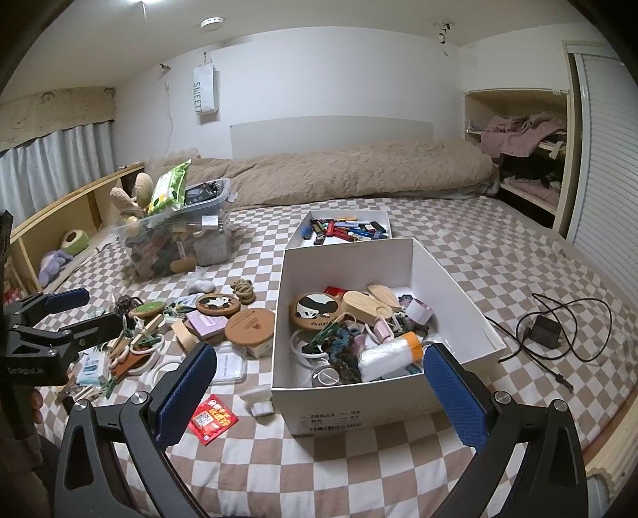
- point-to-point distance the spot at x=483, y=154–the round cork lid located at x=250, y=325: 123.2 centimetres
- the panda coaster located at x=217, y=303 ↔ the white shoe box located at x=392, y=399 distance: 38.8 centimetres
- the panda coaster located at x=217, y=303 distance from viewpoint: 47.6 centimetres
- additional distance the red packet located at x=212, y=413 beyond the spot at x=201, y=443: 4.1 centimetres
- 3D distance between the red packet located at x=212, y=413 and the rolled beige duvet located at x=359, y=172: 98.5 centimetres
